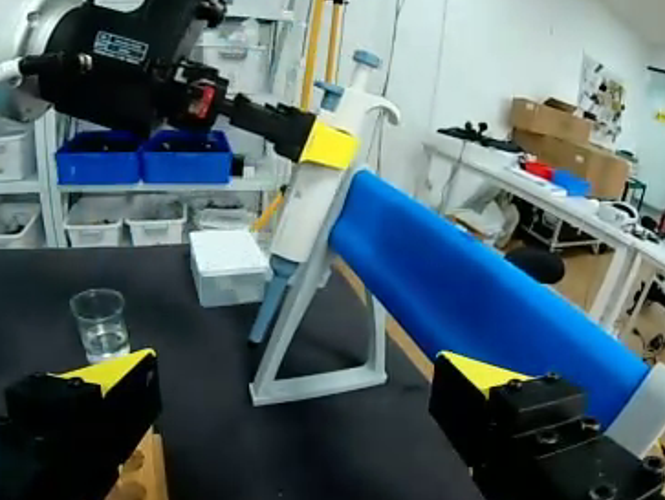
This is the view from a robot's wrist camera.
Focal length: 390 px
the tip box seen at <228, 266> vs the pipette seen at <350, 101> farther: The tip box.
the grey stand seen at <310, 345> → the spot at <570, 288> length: 260.1 cm.
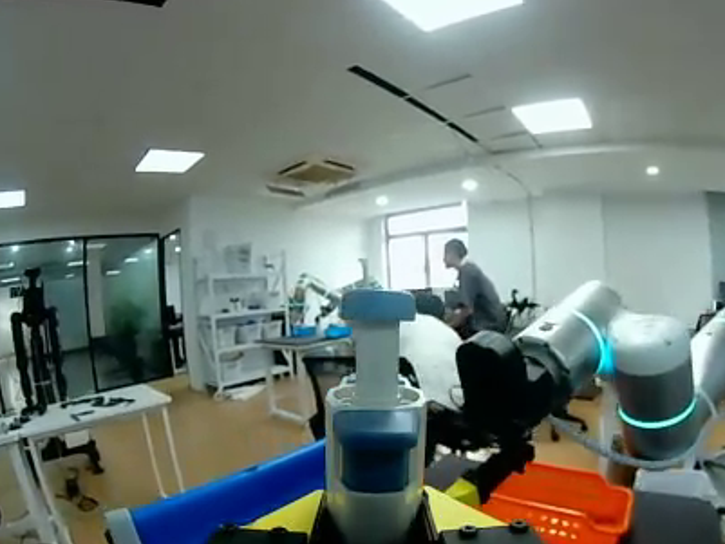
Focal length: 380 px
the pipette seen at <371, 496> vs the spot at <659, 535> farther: The spot at <659, 535>.
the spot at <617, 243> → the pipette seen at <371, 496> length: 540.8 cm.
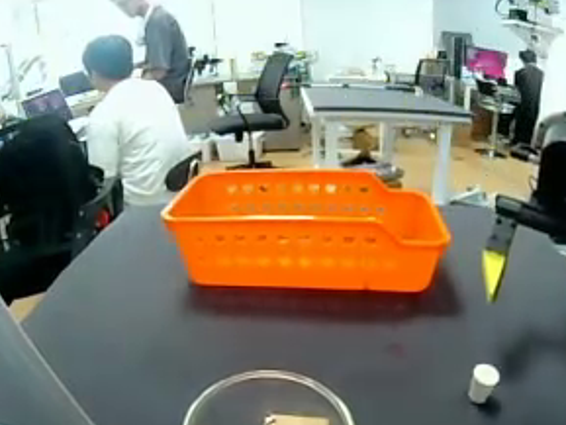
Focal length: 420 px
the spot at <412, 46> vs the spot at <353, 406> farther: The spot at <412, 46>.
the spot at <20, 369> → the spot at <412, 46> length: 531.1 cm.
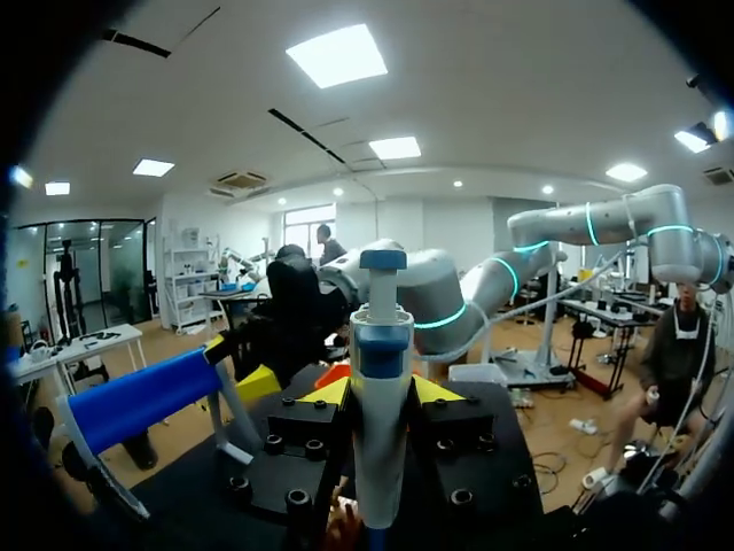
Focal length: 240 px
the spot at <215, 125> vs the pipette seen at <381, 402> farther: The spot at <215, 125>.
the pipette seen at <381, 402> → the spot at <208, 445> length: 55.7 cm.
